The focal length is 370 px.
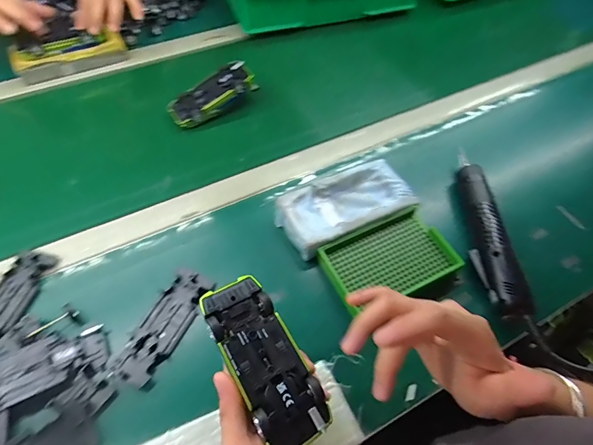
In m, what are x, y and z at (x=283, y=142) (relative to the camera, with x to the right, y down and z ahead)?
(-0.020, -0.124, 0.580)

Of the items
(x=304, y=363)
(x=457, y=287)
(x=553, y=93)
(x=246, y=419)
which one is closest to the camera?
(x=246, y=419)

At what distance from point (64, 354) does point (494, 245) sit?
453mm

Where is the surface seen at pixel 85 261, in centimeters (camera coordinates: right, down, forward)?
(-24.5, 4.5, 43.5)

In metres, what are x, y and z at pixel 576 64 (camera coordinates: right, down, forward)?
(0.550, -0.310, 0.736)

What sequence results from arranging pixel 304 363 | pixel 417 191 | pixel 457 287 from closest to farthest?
1. pixel 304 363
2. pixel 457 287
3. pixel 417 191

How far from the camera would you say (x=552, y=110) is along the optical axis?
72.3cm

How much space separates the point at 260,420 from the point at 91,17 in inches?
24.83

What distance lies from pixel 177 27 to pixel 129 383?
2.056 feet

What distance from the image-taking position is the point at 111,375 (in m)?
0.359

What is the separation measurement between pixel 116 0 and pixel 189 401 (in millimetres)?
595

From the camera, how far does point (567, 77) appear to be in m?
0.636

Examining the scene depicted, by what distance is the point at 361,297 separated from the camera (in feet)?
0.938

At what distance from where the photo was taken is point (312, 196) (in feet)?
1.498

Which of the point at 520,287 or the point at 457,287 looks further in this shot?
the point at 457,287

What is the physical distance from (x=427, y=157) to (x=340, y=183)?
15.5 cm

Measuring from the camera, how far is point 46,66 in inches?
23.31

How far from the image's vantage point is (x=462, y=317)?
232 millimetres

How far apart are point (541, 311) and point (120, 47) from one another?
74.9 centimetres

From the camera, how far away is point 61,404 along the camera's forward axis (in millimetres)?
337

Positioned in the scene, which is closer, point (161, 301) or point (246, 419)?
point (246, 419)

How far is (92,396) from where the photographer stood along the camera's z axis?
347 millimetres
